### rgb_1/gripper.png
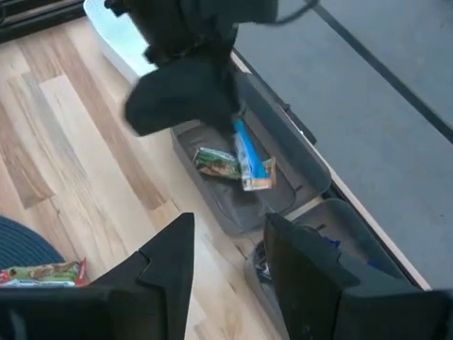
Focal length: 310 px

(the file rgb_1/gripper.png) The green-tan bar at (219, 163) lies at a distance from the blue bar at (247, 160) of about 39 millimeters.
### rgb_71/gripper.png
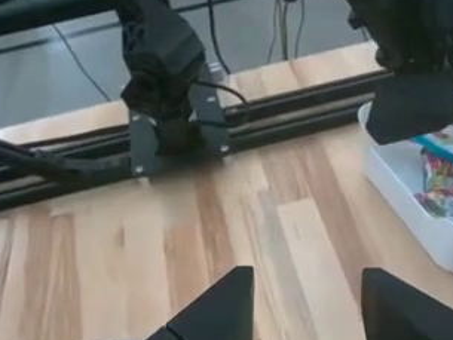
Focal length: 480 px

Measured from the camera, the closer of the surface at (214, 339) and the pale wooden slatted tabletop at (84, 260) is the surface at (214, 339).
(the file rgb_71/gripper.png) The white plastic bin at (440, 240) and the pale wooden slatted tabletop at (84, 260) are 374 millimeters apart.
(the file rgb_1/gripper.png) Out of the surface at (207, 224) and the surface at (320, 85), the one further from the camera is the surface at (320, 85).
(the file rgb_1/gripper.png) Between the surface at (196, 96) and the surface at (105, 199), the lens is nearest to the surface at (196, 96).
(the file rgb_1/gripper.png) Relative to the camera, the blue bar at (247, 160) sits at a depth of 415 millimeters.
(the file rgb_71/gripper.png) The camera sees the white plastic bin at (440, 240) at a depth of 428 millimeters.
